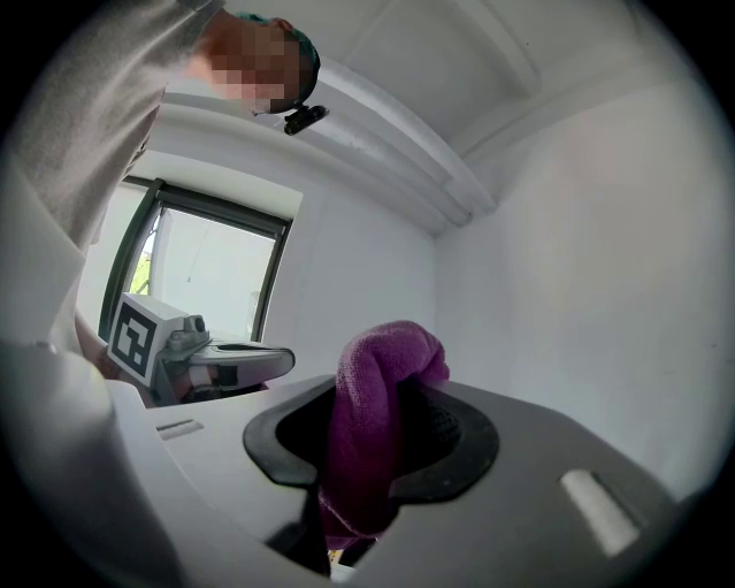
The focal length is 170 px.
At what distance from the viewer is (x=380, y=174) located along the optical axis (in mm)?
805

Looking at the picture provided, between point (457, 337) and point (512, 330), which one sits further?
point (457, 337)

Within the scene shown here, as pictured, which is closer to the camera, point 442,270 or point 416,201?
point 416,201

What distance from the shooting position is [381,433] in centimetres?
7.2

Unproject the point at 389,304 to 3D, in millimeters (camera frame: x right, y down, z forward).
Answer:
(122, 58, 964)

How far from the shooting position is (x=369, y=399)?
0.241 feet

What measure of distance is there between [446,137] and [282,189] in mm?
1753

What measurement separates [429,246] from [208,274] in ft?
4.811

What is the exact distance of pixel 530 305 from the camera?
2.155 feet

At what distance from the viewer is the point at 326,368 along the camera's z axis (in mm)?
737

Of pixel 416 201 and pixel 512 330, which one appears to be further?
pixel 416 201

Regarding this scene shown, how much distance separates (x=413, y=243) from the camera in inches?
44.53

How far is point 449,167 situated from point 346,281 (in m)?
0.772

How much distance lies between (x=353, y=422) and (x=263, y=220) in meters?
1.070

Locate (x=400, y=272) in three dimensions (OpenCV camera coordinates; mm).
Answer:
(202, -132, 1033)

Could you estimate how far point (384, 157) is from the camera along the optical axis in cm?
70.1

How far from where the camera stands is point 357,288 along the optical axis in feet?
2.829
